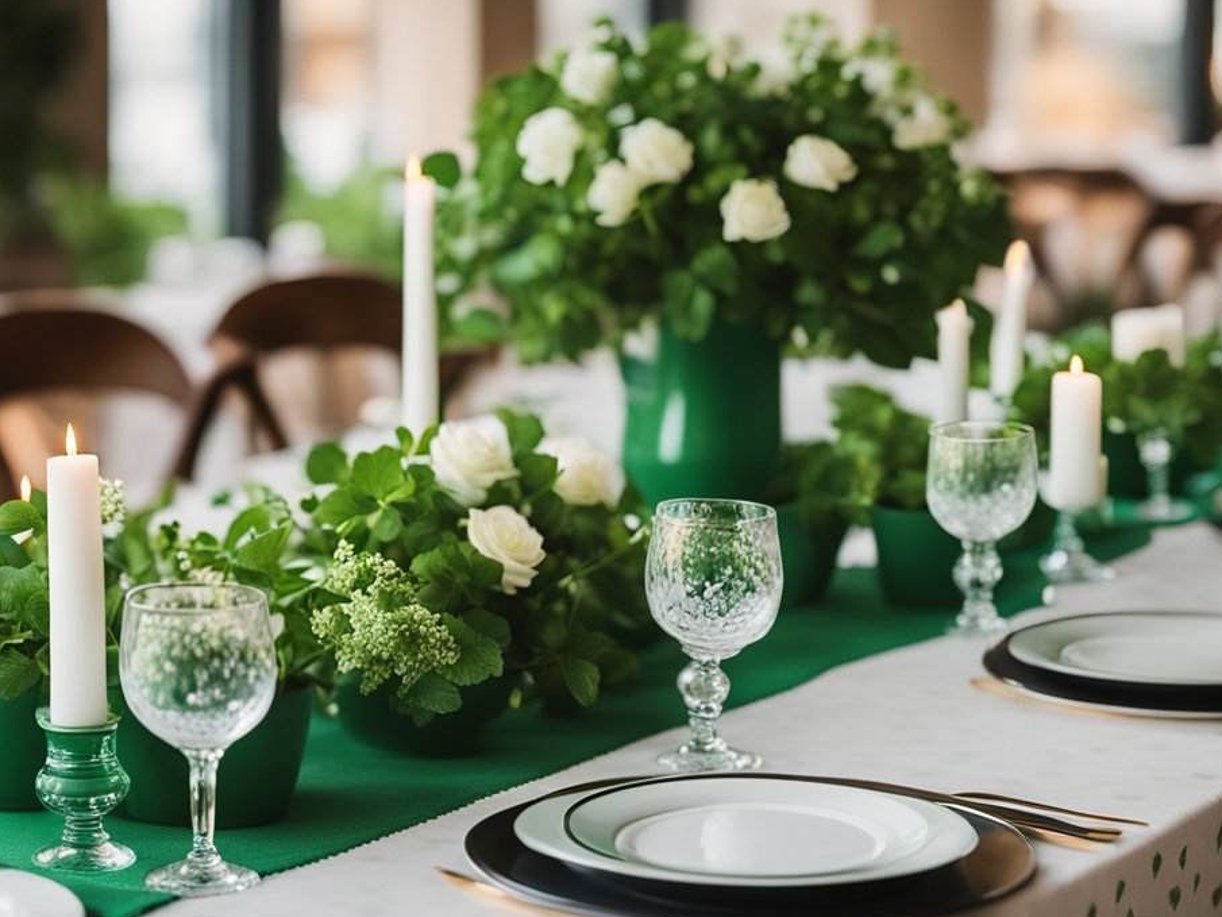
how long is the tall white candlestick at 77,590
Report lengths in m. Answer in JSON.
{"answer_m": 0.18}
What is the longest dimension of the white dinner plate at 746,831 (m)? Answer in JSON.
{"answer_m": 0.27}
From this photo, how wide is the tall white candlestick at 77,590 (m)? Answer in JSON.
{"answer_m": 0.03}
